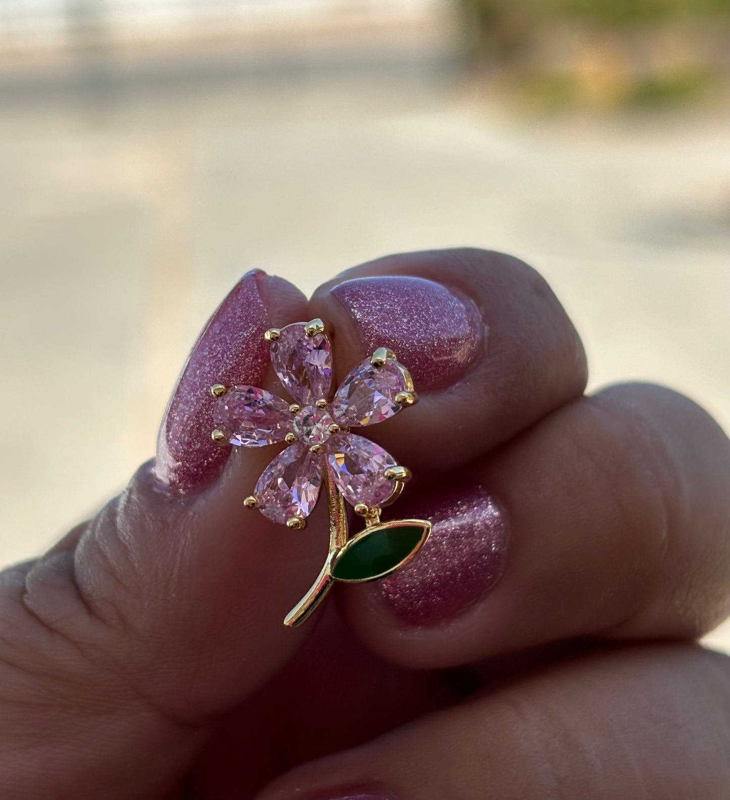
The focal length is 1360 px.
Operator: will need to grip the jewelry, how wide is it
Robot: ~0.015 meters.
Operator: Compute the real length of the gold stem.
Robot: ~0.012 meters.
